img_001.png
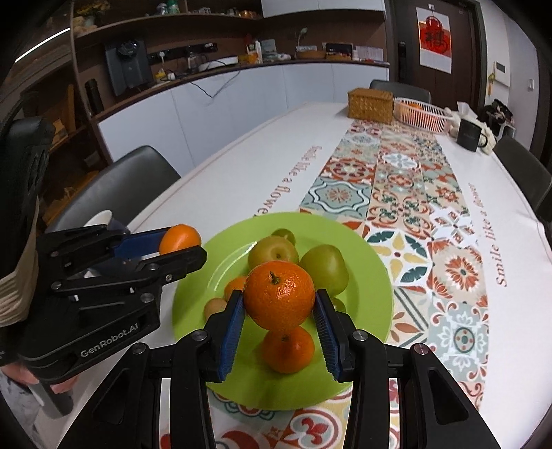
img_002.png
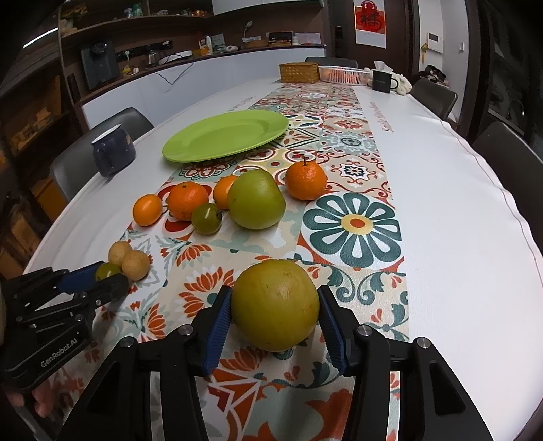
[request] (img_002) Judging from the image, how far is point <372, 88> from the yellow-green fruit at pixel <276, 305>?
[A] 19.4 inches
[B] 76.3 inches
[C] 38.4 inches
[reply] [C]
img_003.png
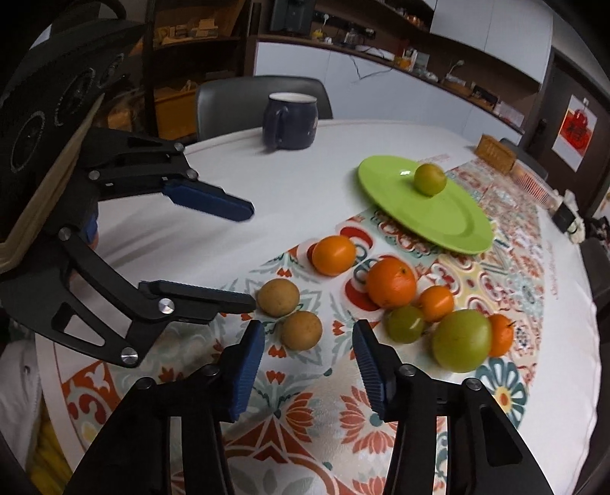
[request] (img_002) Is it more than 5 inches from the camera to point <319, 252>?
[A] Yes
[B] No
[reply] [A]
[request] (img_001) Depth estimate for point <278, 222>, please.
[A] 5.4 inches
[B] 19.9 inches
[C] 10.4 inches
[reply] [C]
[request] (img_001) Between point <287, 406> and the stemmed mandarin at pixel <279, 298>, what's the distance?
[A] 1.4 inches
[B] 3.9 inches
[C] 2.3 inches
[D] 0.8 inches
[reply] [B]
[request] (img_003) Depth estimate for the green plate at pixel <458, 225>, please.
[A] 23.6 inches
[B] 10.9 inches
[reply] [B]
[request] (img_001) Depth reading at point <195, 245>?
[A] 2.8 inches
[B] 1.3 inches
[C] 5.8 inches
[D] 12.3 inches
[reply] [C]
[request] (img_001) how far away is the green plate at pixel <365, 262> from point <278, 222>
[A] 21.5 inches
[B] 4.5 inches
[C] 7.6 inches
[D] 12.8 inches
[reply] [B]
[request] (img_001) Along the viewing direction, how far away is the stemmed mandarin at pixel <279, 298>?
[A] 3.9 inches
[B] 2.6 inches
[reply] [A]
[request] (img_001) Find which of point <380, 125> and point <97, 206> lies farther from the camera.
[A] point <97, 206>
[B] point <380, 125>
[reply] [B]
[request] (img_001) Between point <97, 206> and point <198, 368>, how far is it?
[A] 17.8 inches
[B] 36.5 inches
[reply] [A]
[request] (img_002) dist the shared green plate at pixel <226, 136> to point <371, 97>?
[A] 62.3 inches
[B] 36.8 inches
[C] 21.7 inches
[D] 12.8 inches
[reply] [C]
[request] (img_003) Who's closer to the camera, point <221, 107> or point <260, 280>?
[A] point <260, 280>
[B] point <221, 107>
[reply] [A]
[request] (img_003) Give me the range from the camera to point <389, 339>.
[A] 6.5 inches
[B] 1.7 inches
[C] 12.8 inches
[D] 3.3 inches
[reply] [A]
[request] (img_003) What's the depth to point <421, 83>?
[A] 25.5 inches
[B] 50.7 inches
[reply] [B]
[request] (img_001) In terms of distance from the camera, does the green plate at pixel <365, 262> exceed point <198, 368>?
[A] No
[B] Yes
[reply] [B]
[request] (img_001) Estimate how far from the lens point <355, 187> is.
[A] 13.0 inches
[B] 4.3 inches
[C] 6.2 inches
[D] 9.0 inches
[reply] [A]
